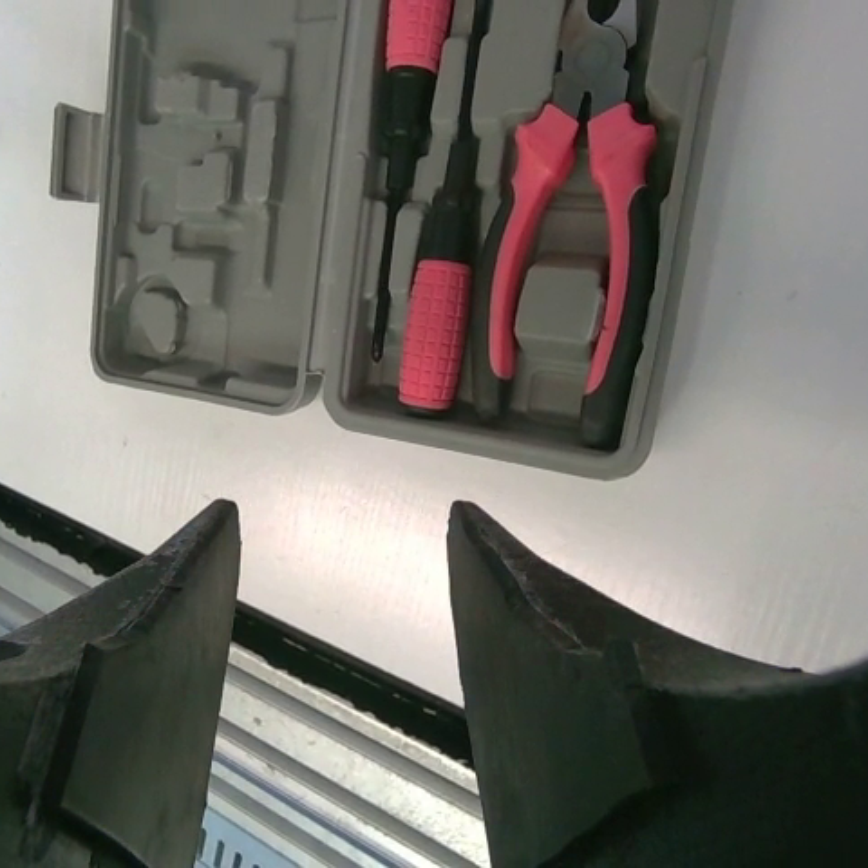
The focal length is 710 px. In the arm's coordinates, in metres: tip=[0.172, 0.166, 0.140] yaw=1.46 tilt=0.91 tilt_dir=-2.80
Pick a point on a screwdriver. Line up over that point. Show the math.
Screwdriver: at (415, 26)
Going straight down, the gripper lands at: (497, 452)
Gap right in the picture ≈ -0.034 m
Gap up in the picture ≈ 0.148 m
Picture right, in the arm's axes = (cos(yaw), sin(yaw)) = (cos(1.46), sin(1.46)) = (0.111, 0.994)
Picture up, in the arm's axes = (-sin(yaw), cos(yaw)) = (-0.994, 0.111)
Move = gap right · picture right + gap up · picture up = -0.034 · (0.111, 0.994) + 0.148 · (-0.994, 0.111) = (-0.151, -0.017) m
Goal = tip + move = (0.172, 0.166) + (-0.151, -0.017) = (0.021, 0.149) m
Length of the move = √((-0.151)² + (-0.017)²) = 0.152 m
Lined up to begin with (within 0.02 m)? 0.152 ≥ 0.02, so no
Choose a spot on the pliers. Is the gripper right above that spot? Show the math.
Pliers: at (592, 49)
Going straight down, the gripper lands at: (497, 452)
Gap right in the picture ≈ 0.026 m
Gap up in the picture ≈ 0.131 m
Picture right, in the arm's axes = (cos(yaw), sin(yaw)) = (cos(1.46), sin(1.46)) = (0.111, 0.994)
Picture up, in the arm's axes = (-sin(yaw), cos(yaw)) = (-0.994, 0.111)
Move = gap right · picture right + gap up · picture up = 0.026 · (0.111, 0.994) + 0.131 · (-0.994, 0.111) = (-0.127, 0.040) m
Goal = tip + move = (0.172, 0.166) + (-0.127, 0.040) = (0.045, 0.206) m
Length of the move = √((-0.127)² + 0.040²) = 0.133 m
Lined up (within 0.02 m)? 0.133 ≥ 0.02, so no
